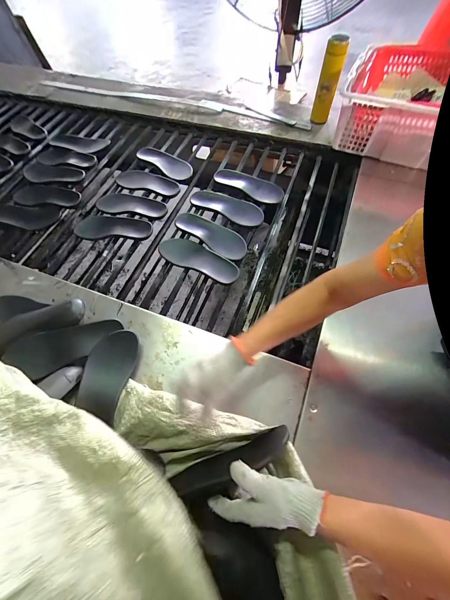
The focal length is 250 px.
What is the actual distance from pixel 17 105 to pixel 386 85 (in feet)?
5.253

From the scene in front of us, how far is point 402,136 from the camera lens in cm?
72.4

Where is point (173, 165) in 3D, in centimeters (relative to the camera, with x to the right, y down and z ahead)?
(-19.2, -49.9, 91.4)

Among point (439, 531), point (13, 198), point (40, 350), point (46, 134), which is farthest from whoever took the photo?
point (46, 134)

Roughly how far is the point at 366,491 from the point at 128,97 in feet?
5.196

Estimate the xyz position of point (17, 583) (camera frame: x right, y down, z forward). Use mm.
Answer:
(-195, 266, 231)

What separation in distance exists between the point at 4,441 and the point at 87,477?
0.429 feet

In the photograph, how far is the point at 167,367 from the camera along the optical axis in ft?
1.806

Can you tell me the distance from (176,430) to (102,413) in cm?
15.6

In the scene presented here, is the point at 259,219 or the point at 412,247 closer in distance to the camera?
the point at 412,247

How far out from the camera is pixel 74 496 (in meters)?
0.330

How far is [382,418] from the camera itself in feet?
1.641

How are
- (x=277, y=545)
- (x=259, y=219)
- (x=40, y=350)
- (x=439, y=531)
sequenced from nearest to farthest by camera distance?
(x=439, y=531)
(x=277, y=545)
(x=40, y=350)
(x=259, y=219)

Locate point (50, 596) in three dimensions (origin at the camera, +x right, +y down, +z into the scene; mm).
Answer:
(-168, 284, 236)

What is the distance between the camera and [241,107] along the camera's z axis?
99.4 centimetres

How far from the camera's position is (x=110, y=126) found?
3.585 feet

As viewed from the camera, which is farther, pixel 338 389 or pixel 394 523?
pixel 338 389

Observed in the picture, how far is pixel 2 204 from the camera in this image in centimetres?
83.2

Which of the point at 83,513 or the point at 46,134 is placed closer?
the point at 83,513

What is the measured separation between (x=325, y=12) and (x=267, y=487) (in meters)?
1.486

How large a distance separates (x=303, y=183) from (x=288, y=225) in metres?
0.193

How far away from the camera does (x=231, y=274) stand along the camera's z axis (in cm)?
66.1

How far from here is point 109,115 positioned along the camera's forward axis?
1.072m
